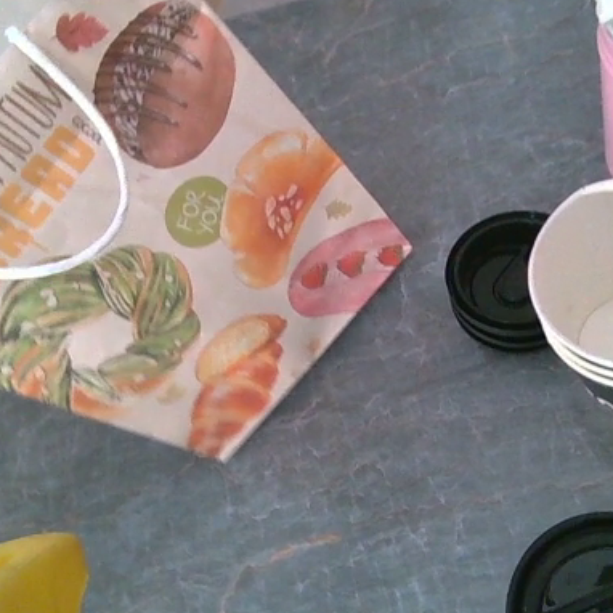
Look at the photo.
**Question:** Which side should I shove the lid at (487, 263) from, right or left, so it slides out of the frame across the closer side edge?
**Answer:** left

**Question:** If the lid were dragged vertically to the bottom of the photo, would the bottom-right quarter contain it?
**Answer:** yes

